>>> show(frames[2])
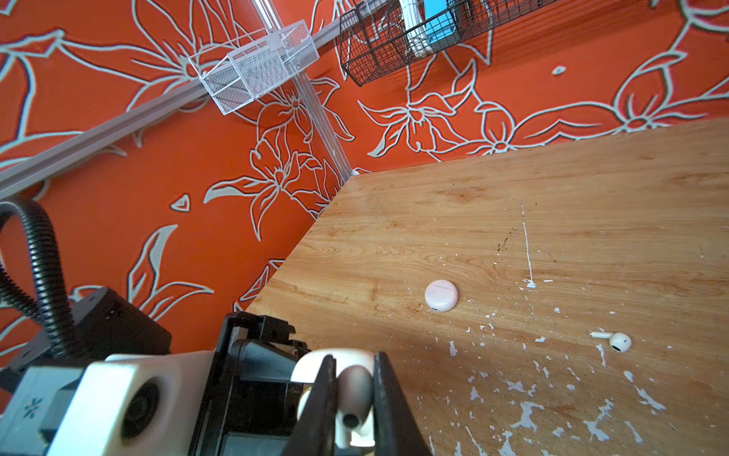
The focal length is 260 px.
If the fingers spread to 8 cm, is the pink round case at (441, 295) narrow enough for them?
Yes.
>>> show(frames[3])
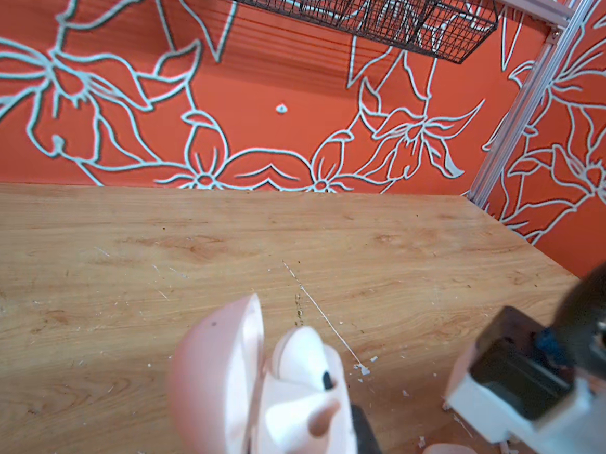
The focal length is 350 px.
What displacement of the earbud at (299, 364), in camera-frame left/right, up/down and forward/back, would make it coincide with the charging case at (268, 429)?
1 cm left, 1 cm down, 1 cm back.
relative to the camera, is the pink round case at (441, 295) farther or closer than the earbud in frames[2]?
Farther.
